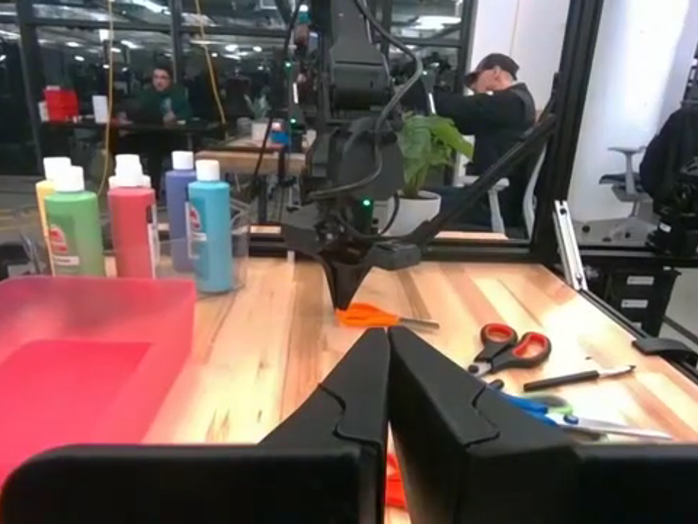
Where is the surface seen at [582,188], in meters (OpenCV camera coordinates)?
(1.762, -0.555, 3.556)

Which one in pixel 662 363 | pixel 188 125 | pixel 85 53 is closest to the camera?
pixel 662 363

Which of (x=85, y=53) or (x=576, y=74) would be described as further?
(x=85, y=53)

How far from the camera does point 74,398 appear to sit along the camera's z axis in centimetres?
40.5

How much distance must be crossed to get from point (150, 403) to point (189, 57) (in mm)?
4201

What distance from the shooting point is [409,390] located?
8.2 cm

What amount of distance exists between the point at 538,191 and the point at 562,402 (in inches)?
17.39

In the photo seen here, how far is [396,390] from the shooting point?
0.088 meters

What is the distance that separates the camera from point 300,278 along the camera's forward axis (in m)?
0.687

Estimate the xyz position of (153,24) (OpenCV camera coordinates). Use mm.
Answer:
(-1592, -1932, 3826)

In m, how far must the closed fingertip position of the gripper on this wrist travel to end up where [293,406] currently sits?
0.319

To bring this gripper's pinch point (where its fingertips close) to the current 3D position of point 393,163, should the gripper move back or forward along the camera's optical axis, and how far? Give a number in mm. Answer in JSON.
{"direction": "forward", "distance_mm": 346}

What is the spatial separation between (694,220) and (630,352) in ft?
1.356

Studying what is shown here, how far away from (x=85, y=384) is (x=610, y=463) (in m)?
0.477

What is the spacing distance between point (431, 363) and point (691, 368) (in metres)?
0.531

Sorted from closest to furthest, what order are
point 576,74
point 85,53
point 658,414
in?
point 658,414, point 576,74, point 85,53

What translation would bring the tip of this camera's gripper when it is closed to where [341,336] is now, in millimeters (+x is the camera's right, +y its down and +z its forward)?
(-19, 63, 418)

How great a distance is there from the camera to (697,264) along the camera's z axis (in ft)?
2.620

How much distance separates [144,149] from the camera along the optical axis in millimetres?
3557

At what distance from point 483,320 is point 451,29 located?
160.78 inches

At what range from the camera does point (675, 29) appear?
3260mm

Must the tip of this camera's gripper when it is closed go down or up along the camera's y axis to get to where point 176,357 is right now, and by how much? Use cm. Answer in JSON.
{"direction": "down", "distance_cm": 6.6}

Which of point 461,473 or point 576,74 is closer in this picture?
point 461,473

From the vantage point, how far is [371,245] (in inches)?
19.57

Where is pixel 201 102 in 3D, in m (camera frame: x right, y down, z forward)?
(-1.145, -1.233, 3.656)

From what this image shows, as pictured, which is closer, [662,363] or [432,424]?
[432,424]

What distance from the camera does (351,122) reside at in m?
0.464
